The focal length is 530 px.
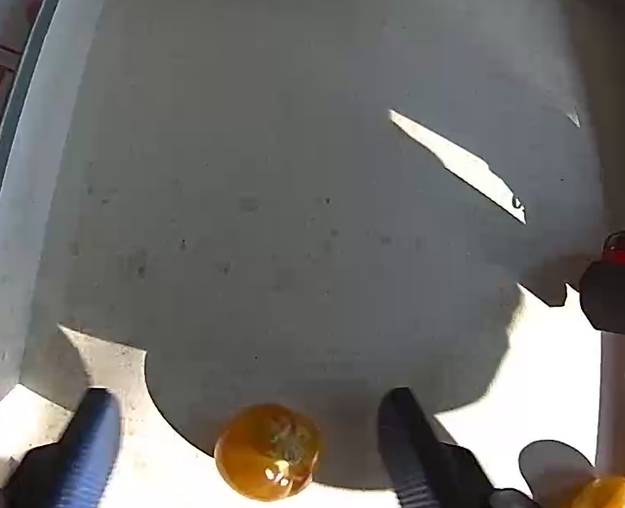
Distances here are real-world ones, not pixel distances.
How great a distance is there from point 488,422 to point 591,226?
7.0cm

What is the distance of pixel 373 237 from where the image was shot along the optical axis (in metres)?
0.146

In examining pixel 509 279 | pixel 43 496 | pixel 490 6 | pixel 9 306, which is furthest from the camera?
pixel 490 6

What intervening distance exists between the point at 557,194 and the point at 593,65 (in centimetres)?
6.0

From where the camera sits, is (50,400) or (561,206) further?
(561,206)

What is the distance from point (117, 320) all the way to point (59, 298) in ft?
0.061

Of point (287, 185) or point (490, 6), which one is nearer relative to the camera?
point (287, 185)

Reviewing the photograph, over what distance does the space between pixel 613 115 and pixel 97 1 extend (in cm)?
18.4

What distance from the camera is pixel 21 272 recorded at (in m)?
0.127

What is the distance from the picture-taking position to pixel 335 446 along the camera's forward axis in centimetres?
13.1

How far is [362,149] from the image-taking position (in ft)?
0.499

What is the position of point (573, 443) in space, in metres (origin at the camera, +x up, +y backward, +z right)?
(-0.054, -0.135, 0.078)

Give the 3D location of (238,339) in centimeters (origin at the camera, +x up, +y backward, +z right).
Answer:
(-2.2, -13.6, -1.9)

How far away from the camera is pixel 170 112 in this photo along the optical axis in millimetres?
151

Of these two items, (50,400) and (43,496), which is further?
(50,400)

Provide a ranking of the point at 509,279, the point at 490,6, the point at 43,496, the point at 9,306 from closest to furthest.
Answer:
the point at 43,496, the point at 9,306, the point at 509,279, the point at 490,6

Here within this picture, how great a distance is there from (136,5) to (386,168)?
0.101 m

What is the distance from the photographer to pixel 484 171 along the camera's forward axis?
0.505ft

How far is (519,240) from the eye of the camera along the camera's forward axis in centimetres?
14.9

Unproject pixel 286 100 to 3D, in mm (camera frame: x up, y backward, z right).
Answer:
(46, -155, -7)

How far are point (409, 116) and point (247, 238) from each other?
2.43 inches

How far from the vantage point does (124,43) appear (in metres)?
0.157

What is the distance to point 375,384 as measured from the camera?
13.6 cm
